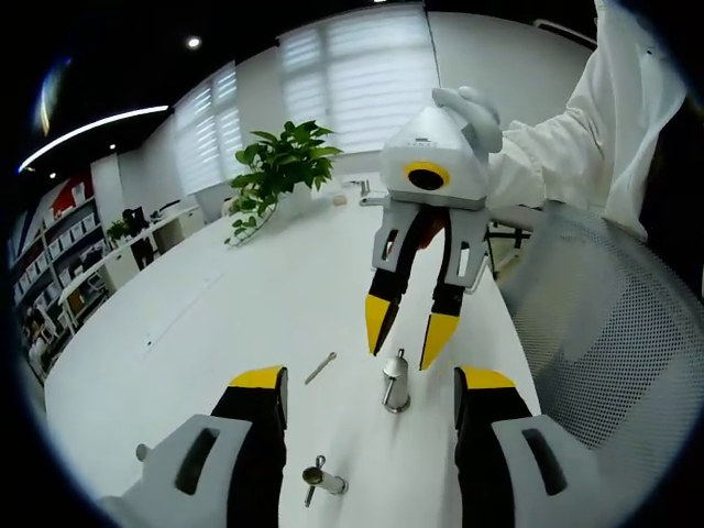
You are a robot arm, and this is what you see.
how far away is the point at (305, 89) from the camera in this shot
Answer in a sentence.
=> Along the camera's viewing axis, the point at (305, 89) is 187 centimetres out.
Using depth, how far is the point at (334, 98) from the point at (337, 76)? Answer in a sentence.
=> The actual distance between the point at (334, 98) and the point at (337, 76) is close to 26 centimetres.
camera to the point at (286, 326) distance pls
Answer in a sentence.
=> In this image, the depth of the point at (286, 326) is roughly 31 centimetres.
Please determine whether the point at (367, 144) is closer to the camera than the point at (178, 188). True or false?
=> true
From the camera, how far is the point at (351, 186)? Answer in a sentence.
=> From the viewpoint of this photo, the point at (351, 186) is 123 centimetres away.
